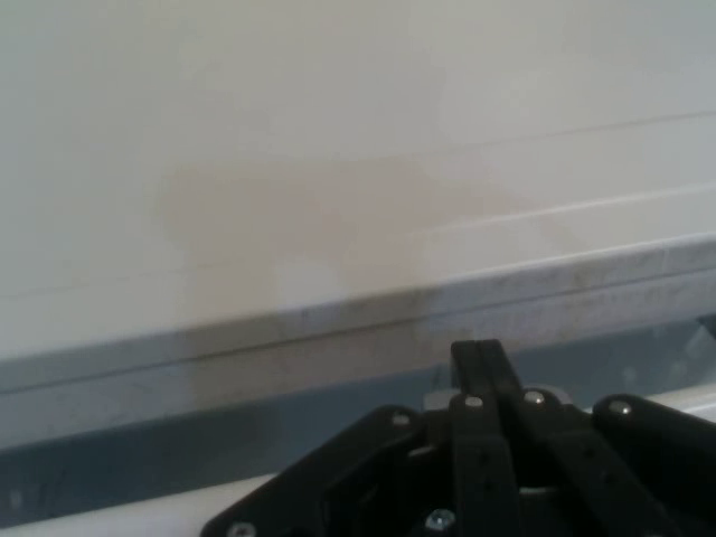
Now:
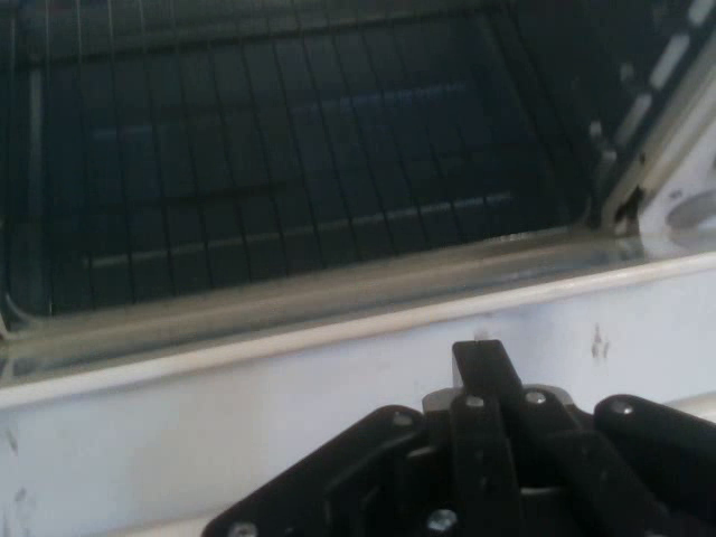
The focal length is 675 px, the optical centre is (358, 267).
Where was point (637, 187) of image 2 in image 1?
hidden
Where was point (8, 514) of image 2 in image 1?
out of view
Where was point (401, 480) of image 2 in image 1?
moved
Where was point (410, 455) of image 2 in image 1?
moved
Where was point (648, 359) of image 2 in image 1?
out of view
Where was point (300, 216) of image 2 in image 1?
hidden
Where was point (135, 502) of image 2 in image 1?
out of view
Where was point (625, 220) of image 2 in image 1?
hidden
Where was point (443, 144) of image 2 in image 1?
hidden
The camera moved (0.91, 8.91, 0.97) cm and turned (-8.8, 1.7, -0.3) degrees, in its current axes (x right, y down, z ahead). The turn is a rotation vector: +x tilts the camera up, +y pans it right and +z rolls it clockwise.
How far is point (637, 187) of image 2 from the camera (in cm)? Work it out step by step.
Same point in image 1: hidden, so can't triangulate
Depth by eye ≈ 40.4 cm
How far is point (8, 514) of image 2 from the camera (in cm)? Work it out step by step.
Same point in image 1: out of view, so can't triangulate
Depth by eye ≈ 37.6 cm
